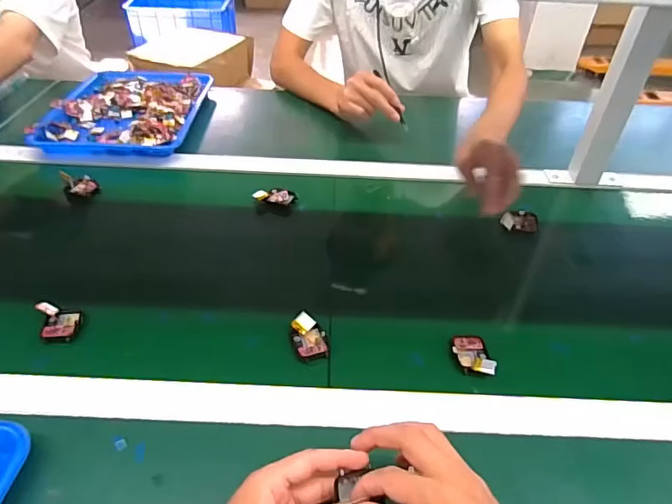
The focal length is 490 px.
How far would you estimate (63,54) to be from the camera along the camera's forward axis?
101.7 cm

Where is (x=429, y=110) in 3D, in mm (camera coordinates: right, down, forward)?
(205, -310, 1070)

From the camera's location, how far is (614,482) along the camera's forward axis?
0.440 meters

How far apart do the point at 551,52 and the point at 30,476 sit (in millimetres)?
2616

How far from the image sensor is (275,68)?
987 mm

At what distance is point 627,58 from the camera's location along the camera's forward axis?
65.3 cm

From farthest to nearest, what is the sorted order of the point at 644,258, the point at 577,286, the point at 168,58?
the point at 168,58 → the point at 577,286 → the point at 644,258

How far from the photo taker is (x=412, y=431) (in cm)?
36.0

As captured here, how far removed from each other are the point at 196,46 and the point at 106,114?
1785 mm

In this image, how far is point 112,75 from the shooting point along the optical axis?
0.964 m

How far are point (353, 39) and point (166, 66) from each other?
5.227 feet

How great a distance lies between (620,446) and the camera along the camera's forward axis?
45.5cm

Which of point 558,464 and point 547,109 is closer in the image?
point 558,464

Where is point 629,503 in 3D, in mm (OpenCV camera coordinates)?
(258, 221, 428)

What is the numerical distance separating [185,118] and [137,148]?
111mm

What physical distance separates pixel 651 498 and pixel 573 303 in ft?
1.521

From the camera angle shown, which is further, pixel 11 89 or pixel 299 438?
pixel 11 89

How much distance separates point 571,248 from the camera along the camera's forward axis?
2.736ft

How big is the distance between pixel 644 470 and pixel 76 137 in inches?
34.90

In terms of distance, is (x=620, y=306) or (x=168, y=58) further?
(x=168, y=58)

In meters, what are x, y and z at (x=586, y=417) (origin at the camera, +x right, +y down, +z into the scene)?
(0.246, 0.162, 0.478)

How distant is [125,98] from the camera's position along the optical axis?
0.888 meters

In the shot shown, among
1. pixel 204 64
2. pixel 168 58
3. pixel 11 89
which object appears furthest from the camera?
pixel 168 58
